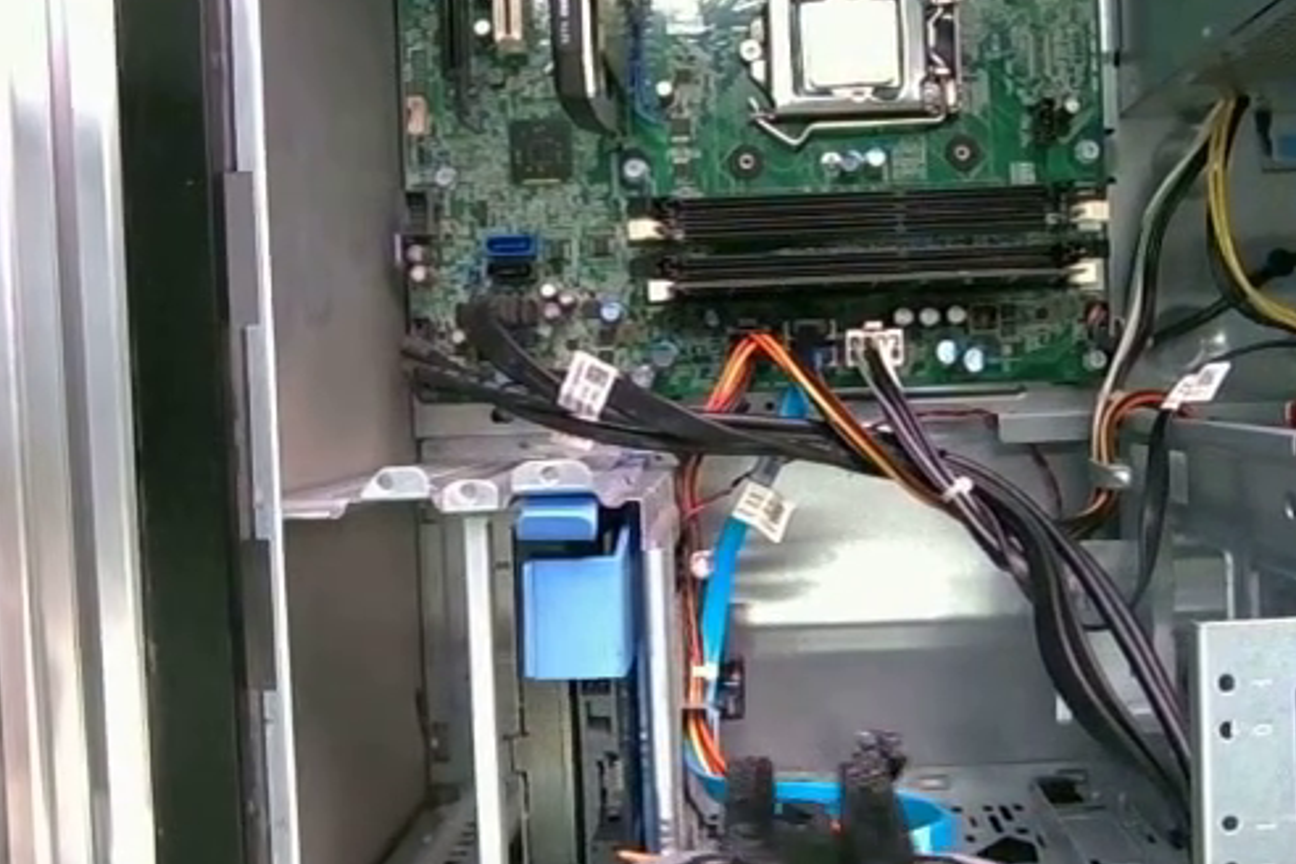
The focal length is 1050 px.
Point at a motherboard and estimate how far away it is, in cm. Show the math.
Location: (749, 11)
Edges: (405, 77), (1097, 59)
Apparent size = √((1097 - 405)² + (77 - 59)²) = 692 px
Actual size ≈ 24.3 cm
Distance = focal length · actual size / apparent size = 1050 · 24.3 / 692 = 36.9 cm
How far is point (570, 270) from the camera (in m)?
0.365
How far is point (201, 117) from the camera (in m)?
0.208
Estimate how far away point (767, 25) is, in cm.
36.1
